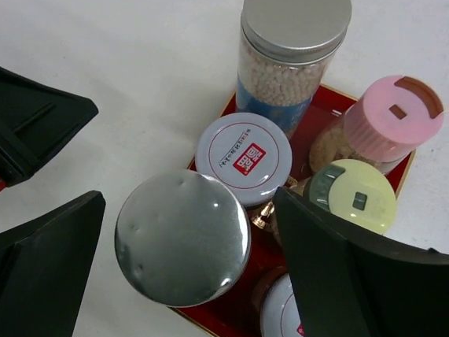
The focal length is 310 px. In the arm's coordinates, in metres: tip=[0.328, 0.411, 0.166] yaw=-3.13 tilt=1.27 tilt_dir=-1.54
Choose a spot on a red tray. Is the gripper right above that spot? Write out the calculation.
Red tray: at (227, 318)
Spot straight below the gripper: (188, 196)
Gap right in the image ≈ 0.014 m
Gap up in the image ≈ -0.064 m
Image right, in the arm's axes = (cos(yaw), sin(yaw)) = (cos(-3.13), sin(-3.13)) = (-1.000, -0.012)
Image up, in the arm's axes = (-sin(yaw), cos(yaw)) = (0.012, -1.000)
Move = gap right × image right + gap up × image up = 0.014 × (-1.000, -0.012) + (-0.064) × (0.012, -1.000) = (-0.015, 0.064) m
Goal = tip + move = (0.328, 0.411) + (-0.015, 0.064) = (0.313, 0.475) m
Length of the move = √((-0.015)² + 0.064²) = 0.066 m
Lined up (within 0.02 m)? 0.066 ≥ 0.02, so no
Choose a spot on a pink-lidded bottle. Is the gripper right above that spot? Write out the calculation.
Pink-lidded bottle: at (397, 114)
Spot straight below the gripper: (188, 196)
Gap right in the image ≈ 0.123 m
Gap up in the image ≈ 0.053 m
Image right, in the arm's axes = (cos(yaw), sin(yaw)) = (cos(-3.13), sin(-3.13)) = (-1.000, -0.012)
Image up, in the arm's axes = (-sin(yaw), cos(yaw)) = (0.012, -1.000)
Move = gap right × image right + gap up × image up = 0.123 × (-1.000, -0.012) + 0.053 × (0.012, -1.000) = (-0.122, -0.054) m
Goal = tip + move = (0.328, 0.411) + (-0.122, -0.054) = (0.206, 0.357) m
Length of the move = √((-0.122)² + (-0.054)²) = 0.133 m
Lined up (within 0.02 m)? 0.133 ≥ 0.02, so no
